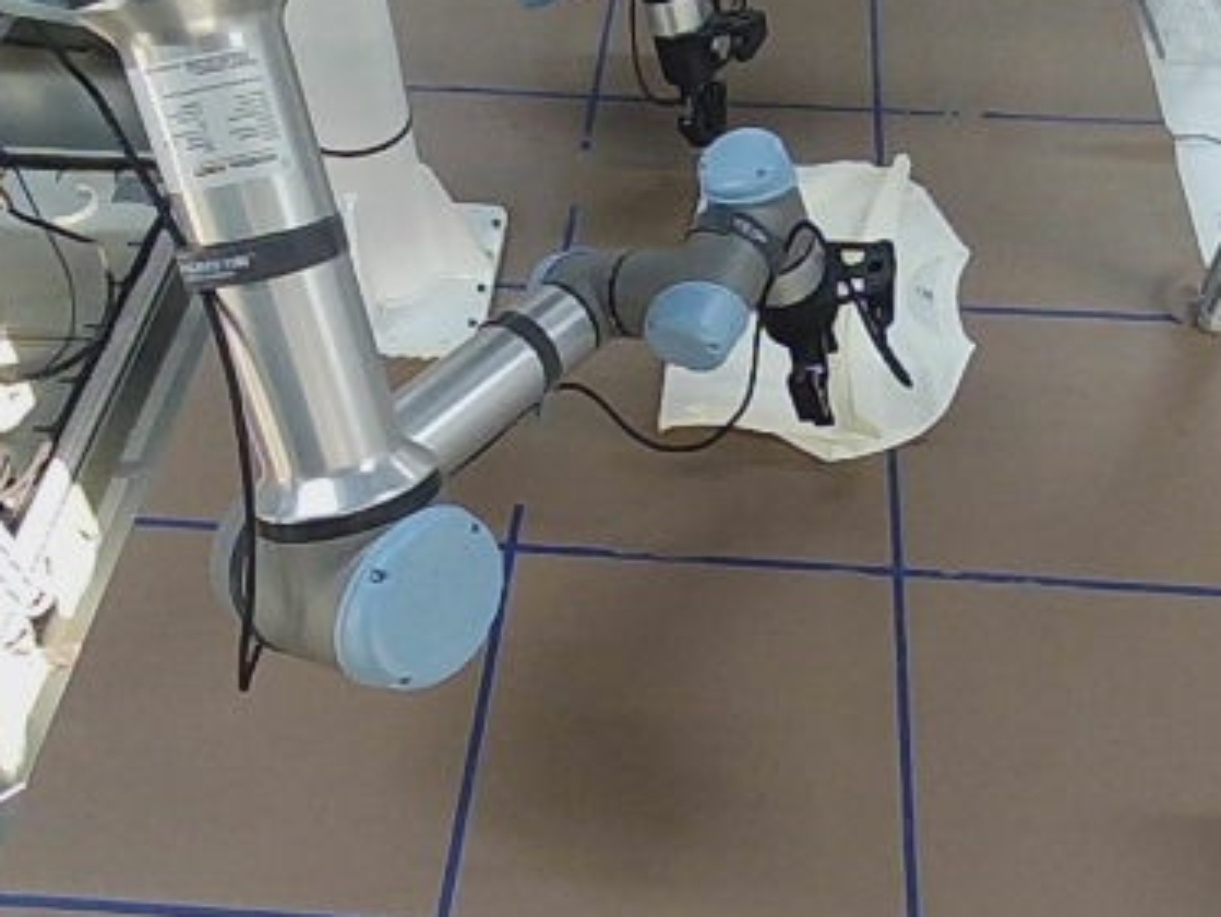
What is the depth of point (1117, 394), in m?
1.38
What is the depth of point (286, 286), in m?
0.66
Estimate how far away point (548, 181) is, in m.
1.60
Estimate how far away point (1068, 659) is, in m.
1.18
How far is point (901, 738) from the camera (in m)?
1.13
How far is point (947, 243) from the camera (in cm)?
151.9
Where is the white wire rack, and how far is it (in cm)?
(1193, 11), 200.7 cm
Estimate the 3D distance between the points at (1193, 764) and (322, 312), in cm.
86.5
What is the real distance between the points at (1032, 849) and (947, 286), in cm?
72.7
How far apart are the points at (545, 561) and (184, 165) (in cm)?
65.1
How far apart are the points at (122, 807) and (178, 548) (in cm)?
28.9
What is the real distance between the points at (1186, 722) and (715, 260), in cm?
61.6
